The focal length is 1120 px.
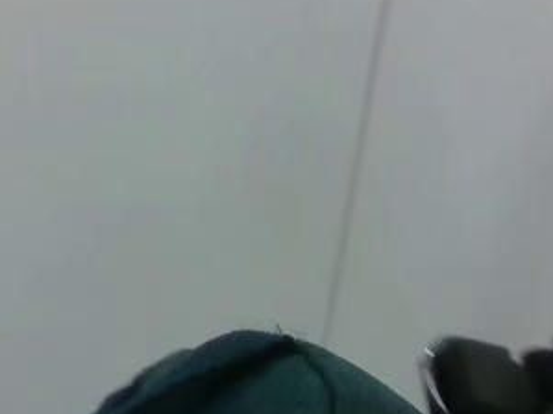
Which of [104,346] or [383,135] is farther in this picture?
[383,135]

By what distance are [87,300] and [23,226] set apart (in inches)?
2.18

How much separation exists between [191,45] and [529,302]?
0.392 m

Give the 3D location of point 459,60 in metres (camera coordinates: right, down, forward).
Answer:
(0.120, -0.097, 0.771)

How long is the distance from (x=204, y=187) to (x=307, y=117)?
9.2 centimetres

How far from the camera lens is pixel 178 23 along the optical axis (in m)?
0.583

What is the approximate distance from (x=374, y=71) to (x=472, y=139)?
11.9cm

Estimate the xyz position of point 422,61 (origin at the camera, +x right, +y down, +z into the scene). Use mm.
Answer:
(92, -93, 741)

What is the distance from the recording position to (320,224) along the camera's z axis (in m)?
0.679

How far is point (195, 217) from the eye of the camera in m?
0.602

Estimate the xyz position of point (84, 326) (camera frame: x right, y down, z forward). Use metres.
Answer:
(-0.095, 0.059, 0.551)

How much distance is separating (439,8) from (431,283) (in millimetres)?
181

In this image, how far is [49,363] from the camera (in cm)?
53.6

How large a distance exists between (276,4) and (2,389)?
0.264m

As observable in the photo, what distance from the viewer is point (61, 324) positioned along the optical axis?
540mm

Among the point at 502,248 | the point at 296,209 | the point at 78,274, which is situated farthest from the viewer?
the point at 502,248

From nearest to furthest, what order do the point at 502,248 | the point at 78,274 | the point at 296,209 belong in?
1. the point at 78,274
2. the point at 296,209
3. the point at 502,248

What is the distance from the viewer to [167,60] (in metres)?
0.579

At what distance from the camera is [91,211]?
0.549 metres

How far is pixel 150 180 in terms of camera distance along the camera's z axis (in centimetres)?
57.6

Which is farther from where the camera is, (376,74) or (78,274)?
(376,74)

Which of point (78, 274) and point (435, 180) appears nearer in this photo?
point (78, 274)

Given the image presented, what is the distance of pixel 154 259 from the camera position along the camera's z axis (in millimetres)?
582
